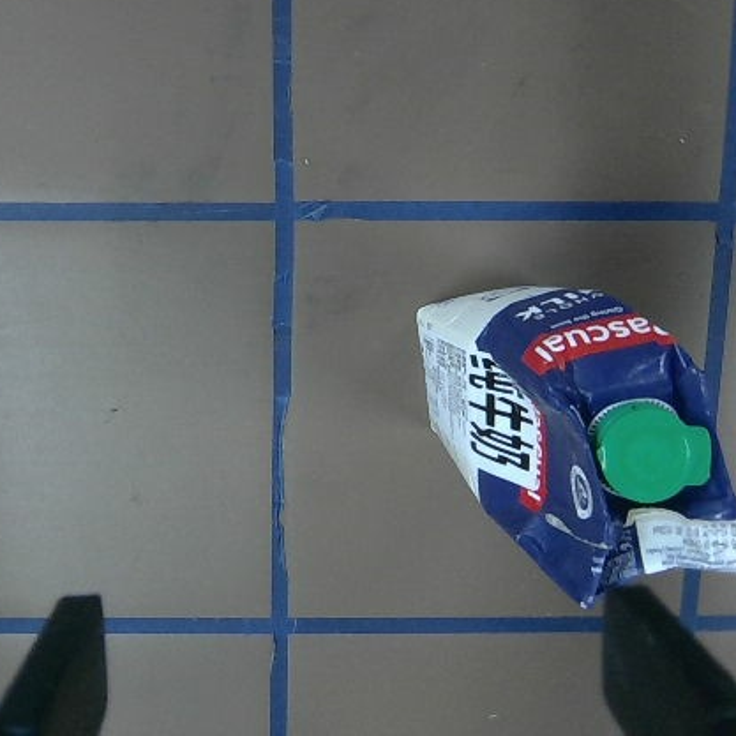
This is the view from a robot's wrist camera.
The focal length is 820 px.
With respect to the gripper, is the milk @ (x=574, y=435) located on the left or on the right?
Horizontally, the milk @ (x=574, y=435) is offset from the gripper to the right.
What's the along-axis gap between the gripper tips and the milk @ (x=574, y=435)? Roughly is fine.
The gripper's remaining advance to be level with the milk @ (x=574, y=435) is 11 centimeters.
